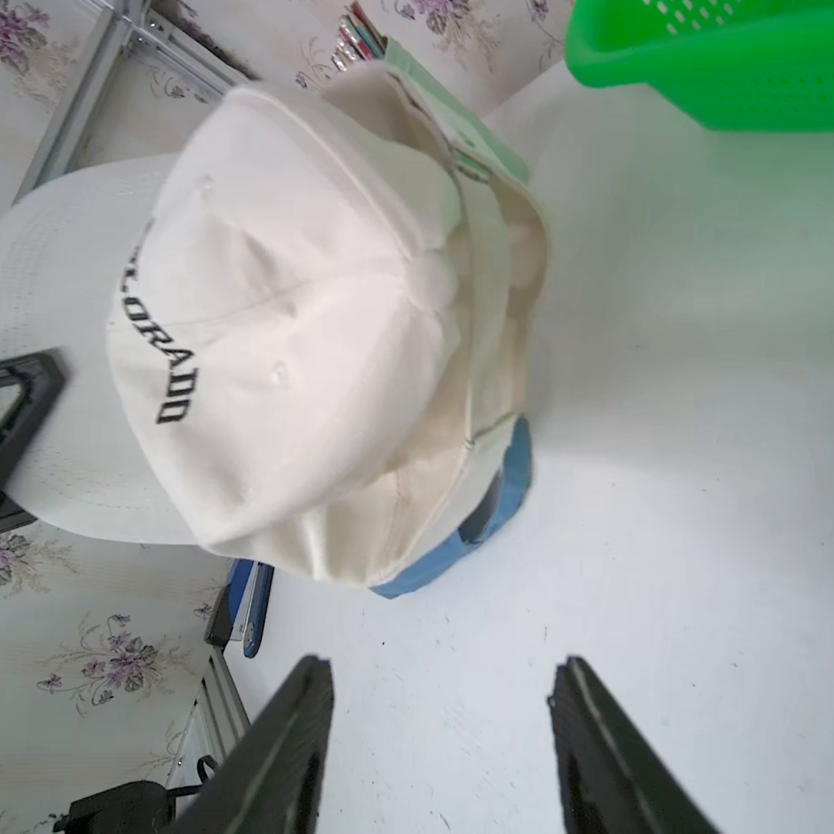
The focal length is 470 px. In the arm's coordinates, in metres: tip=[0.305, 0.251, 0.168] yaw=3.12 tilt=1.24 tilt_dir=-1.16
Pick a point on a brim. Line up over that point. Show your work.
Brim: pixel (59, 247)
Where the gripper would land: (761, 711)
Offset right in the image: about -0.141 m
Offset up in the image: about 0.169 m
Image right, in the arm's axes = (cos(yaw), sin(yaw)) = (cos(3.12), sin(3.12)) = (-1.000, 0.022)
Image up, in the arm's axes = (-sin(yaw), cos(yaw)) = (-0.022, -1.000)
Move = offset right * image right + offset up * image up = -0.141 * (-1.000, 0.022) + 0.169 * (-0.022, -1.000) = (0.137, -0.172) m
Goal = tip + move = (0.305, 0.251) + (0.137, -0.172) = (0.442, 0.079) m
Distance to move = sqrt(0.137^2 + (-0.172)^2) = 0.220 m
Lined up already (within 0.02 m)? 0.220 >= 0.02, so no
